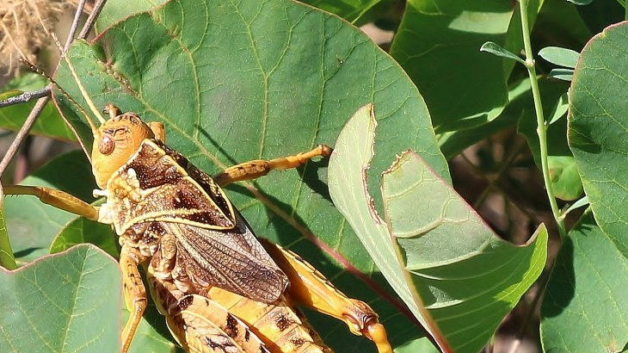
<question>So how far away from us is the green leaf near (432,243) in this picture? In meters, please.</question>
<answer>~0.158 m</answer>
